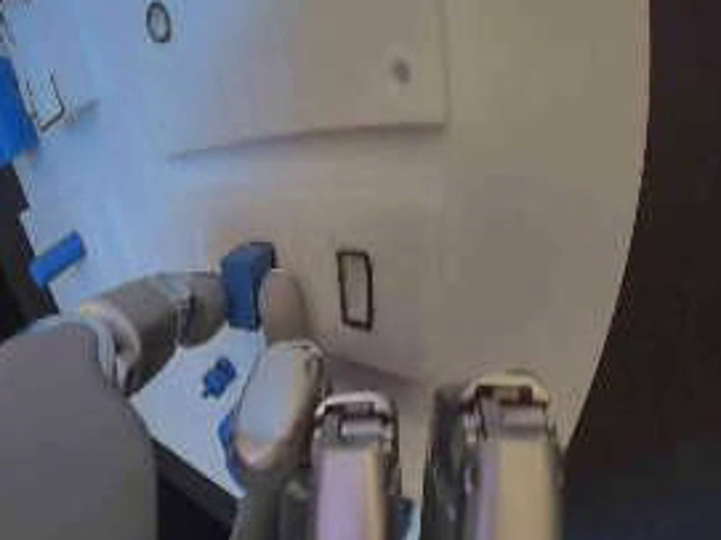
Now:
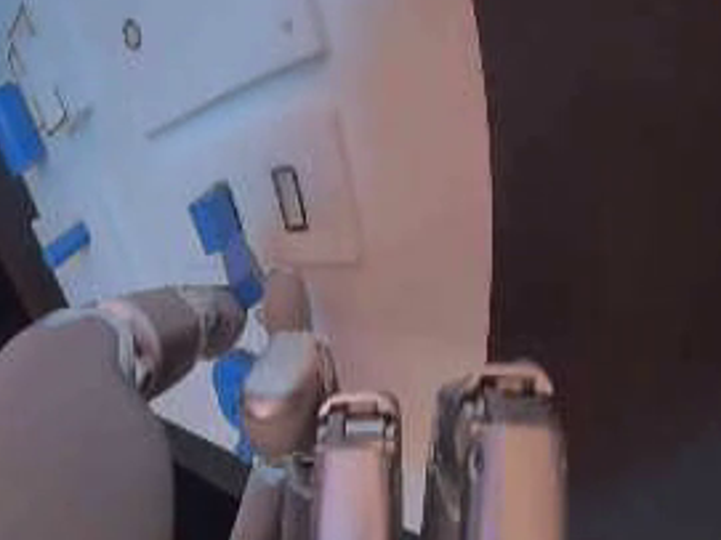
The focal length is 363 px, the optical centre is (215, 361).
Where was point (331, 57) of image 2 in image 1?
[450, 129]
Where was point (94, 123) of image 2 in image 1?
[99, 124]
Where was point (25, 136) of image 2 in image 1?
[15, 120]
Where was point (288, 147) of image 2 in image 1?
[367, 229]
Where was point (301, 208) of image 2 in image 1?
[369, 304]
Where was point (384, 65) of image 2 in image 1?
[520, 165]
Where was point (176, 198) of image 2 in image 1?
[202, 240]
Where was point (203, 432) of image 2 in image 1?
[201, 466]
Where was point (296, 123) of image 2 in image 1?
[384, 201]
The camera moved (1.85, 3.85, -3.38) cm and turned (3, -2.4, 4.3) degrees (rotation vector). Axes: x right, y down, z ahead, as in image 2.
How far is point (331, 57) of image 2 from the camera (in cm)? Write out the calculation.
Match in image 1: (450, 129)
Lens distortion: too large to triangulate
Estimated depth ≈ 10.7 cm
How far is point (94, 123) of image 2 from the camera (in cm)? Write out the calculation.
Match in image 1: (99, 124)
Lens distortion: too large to triangulate
Estimated depth ≈ 20.7 cm
